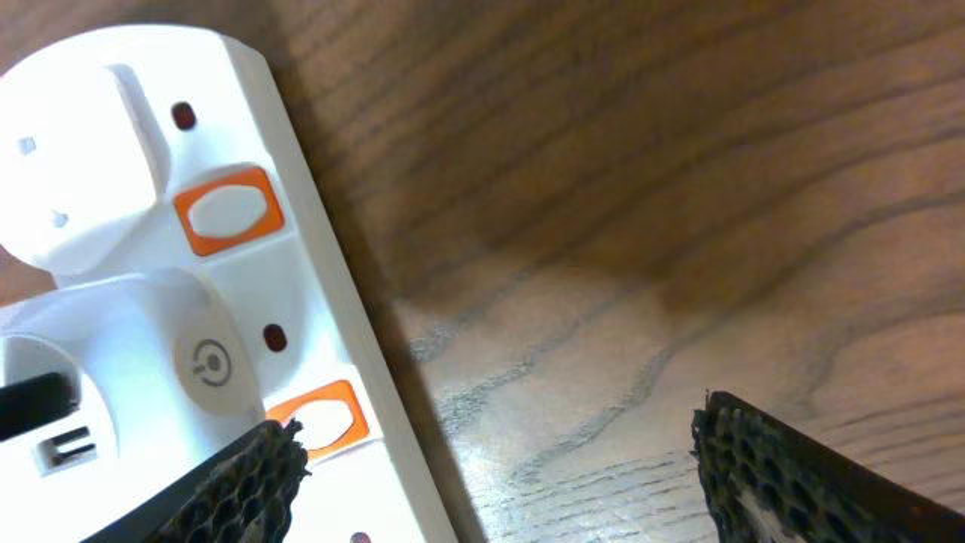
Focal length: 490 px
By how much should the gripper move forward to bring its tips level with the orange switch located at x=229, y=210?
about 3.7 cm
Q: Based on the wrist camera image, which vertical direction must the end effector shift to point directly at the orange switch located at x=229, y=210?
up
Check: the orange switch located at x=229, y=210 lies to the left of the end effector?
yes
